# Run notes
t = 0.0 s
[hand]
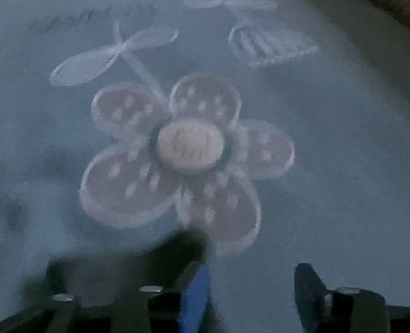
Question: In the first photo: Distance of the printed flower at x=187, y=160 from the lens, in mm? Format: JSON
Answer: {"result_mm": 289}

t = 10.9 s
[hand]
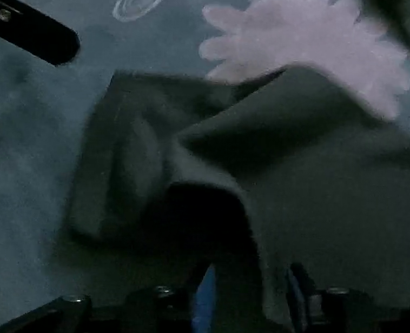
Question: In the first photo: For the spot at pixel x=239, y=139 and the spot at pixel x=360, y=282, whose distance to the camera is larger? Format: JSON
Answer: {"result": "spot at pixel x=239, y=139"}

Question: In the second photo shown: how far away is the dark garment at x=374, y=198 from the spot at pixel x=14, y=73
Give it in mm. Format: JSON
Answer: {"result_mm": 254}

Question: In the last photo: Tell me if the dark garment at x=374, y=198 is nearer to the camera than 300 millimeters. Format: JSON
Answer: {"result": true}

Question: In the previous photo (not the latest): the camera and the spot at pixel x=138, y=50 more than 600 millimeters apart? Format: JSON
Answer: {"result": false}

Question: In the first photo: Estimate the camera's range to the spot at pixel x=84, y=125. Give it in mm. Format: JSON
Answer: {"result_mm": 297}

